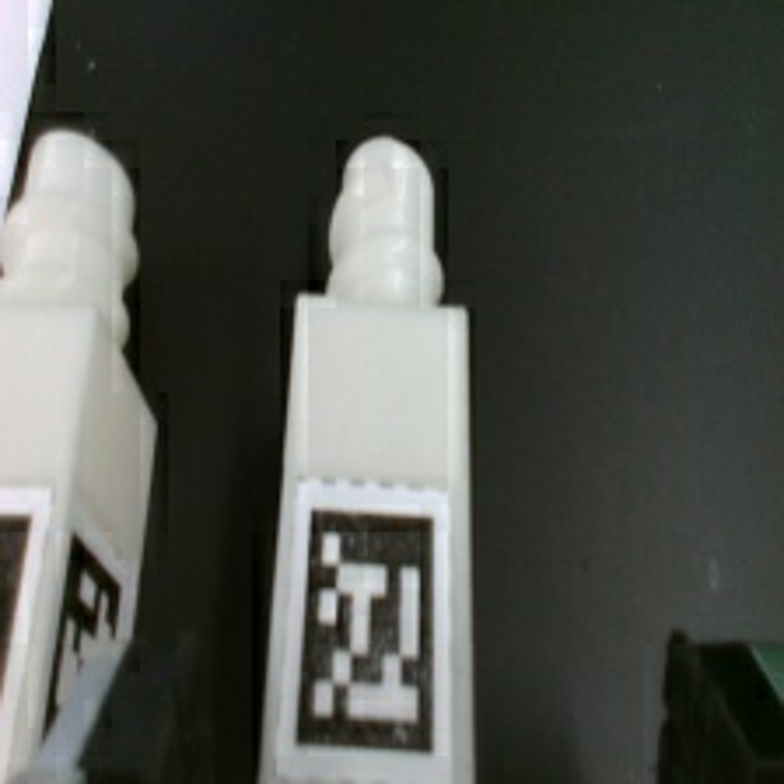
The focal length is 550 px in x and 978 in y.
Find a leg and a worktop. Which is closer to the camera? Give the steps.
Leg: at (379, 456), depth ~ 8.8 cm
Worktop: at (596, 316), depth ~ 13.2 cm
Comparison: 8.8 < 13.2
Answer: leg
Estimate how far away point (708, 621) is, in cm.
11.5
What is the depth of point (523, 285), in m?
0.134
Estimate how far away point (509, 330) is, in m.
0.131
